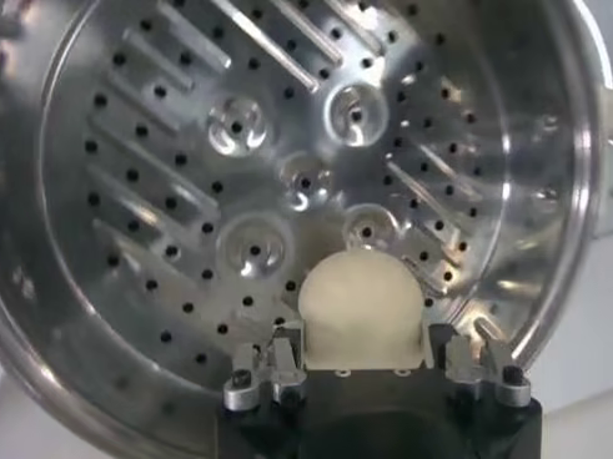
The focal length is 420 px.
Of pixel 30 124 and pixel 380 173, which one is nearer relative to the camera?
pixel 30 124

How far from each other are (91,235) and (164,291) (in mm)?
49

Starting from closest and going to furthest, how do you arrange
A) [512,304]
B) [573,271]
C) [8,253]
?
[8,253]
[573,271]
[512,304]

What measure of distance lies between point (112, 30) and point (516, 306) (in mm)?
273

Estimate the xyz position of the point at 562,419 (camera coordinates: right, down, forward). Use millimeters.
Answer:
(313, 233, 474)

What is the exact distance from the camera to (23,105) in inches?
8.19

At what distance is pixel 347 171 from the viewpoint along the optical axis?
0.856 ft

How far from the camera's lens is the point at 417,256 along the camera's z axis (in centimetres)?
27.5

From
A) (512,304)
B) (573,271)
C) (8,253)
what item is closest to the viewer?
(8,253)

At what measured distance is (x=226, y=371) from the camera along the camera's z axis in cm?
26.4

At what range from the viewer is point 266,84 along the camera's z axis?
24.3cm

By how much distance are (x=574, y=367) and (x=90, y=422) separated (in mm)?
514

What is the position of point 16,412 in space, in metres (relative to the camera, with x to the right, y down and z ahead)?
(-0.250, 0.158, 0.379)

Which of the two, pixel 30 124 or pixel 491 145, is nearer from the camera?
pixel 30 124

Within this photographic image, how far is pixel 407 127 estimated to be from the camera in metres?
0.26

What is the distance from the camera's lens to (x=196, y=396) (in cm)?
24.8

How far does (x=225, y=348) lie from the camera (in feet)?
0.85

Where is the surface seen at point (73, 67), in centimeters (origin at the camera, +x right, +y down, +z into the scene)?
(-11.7, -8.1, 22.0)

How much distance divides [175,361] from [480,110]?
0.25m

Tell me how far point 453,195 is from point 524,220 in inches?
1.91

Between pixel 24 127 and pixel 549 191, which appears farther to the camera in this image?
pixel 549 191

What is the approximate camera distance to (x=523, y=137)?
25.8 centimetres
